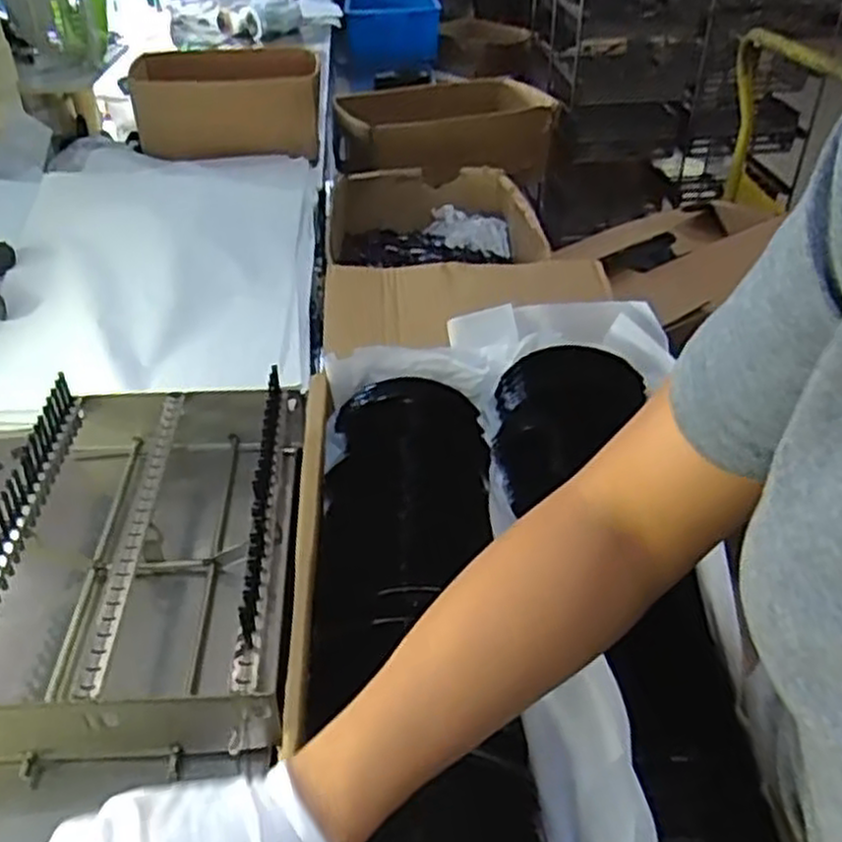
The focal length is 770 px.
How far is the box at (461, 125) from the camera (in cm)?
151.7
